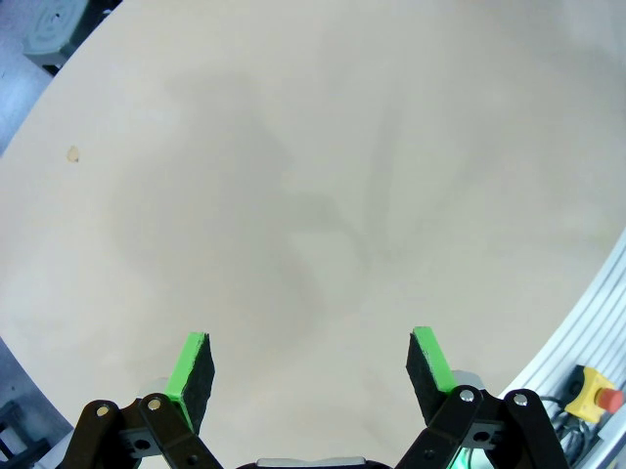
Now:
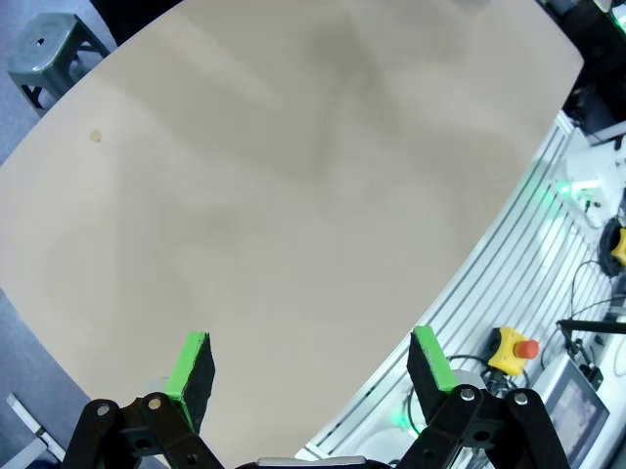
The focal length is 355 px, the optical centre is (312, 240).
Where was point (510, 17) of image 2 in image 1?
out of view
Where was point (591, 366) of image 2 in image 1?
out of view
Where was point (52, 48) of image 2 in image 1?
[68, 24]
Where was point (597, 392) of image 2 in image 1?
out of view
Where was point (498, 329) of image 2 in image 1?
[582, 368]
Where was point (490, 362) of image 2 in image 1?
[567, 408]
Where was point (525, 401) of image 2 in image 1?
on the gripper
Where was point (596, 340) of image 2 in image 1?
out of view
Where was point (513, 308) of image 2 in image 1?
[601, 340]
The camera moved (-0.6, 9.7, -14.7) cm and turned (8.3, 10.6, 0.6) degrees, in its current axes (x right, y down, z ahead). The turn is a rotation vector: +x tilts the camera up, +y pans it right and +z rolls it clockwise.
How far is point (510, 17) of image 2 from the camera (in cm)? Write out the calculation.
Match in image 1: out of view, so can't triangulate
Depth ≈ 57.6 cm
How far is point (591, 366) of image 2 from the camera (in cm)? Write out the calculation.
Match in image 1: out of view, so can't triangulate
Depth ≈ 64.7 cm
